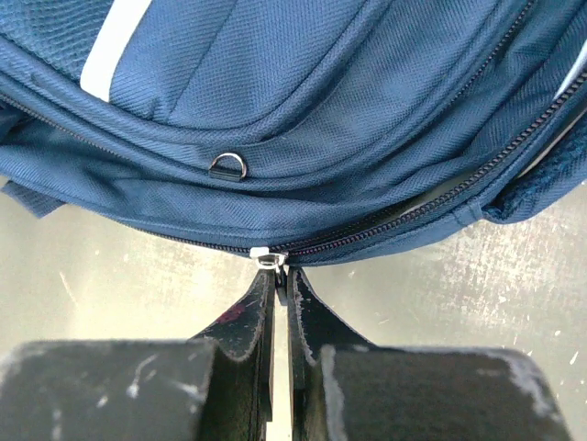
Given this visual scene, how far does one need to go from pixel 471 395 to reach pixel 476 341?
169mm

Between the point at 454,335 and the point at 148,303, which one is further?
the point at 148,303

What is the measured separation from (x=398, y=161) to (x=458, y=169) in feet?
0.07

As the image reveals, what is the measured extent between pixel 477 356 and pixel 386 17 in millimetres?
106

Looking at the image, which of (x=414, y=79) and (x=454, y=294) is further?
(x=454, y=294)

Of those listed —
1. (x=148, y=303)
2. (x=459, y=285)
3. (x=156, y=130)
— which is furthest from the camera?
(x=148, y=303)

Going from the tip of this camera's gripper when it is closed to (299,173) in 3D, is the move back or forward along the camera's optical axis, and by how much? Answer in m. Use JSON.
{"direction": "back", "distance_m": 0.021}

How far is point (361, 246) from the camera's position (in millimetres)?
137

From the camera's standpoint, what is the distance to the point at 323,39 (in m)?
0.10

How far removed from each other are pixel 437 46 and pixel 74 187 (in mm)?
146

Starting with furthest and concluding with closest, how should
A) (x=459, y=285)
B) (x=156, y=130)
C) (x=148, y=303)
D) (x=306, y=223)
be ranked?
(x=148, y=303)
(x=459, y=285)
(x=306, y=223)
(x=156, y=130)

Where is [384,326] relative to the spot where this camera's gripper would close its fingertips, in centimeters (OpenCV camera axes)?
(5.1, 3.4, 3.8)

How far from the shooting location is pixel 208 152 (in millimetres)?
121

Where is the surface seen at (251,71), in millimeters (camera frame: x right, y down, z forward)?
(-13, -46, 108)

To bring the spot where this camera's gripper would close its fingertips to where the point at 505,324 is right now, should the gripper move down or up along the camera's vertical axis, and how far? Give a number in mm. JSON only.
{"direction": "down", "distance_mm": 29}

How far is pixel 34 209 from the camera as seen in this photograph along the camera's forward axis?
0.620 feet

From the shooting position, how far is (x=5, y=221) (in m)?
0.24

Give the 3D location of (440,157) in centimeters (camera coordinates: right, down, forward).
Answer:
(5.3, -2.4, 12.9)

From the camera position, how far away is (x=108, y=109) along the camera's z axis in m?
0.11

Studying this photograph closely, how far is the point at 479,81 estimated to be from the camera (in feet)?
0.41

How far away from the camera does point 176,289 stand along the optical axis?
214 millimetres

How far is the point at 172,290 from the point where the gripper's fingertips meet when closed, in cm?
9.7

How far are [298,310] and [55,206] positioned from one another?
168mm

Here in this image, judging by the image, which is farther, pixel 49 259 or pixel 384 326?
pixel 49 259

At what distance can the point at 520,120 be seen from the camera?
122mm

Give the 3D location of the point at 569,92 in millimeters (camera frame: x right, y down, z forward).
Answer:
(89, -42, 115)
